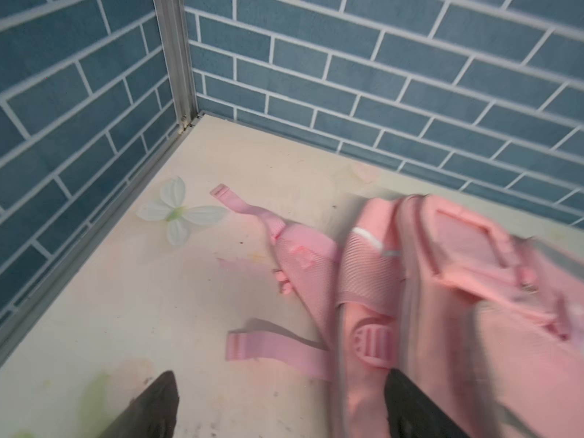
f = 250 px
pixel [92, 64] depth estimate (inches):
12
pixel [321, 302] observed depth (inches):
11
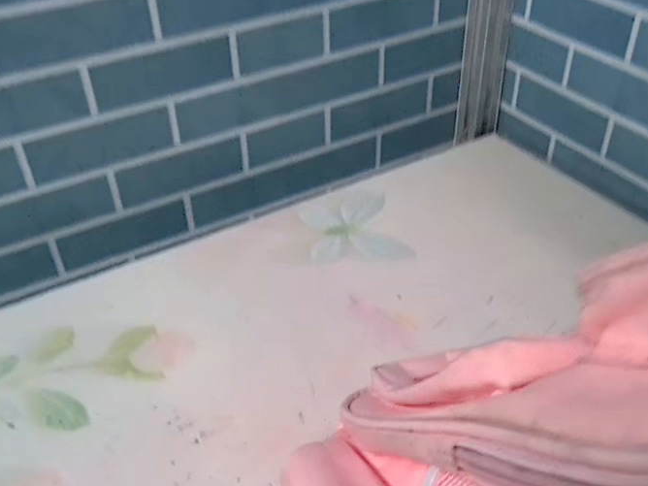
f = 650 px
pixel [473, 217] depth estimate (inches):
23
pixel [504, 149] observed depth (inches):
27
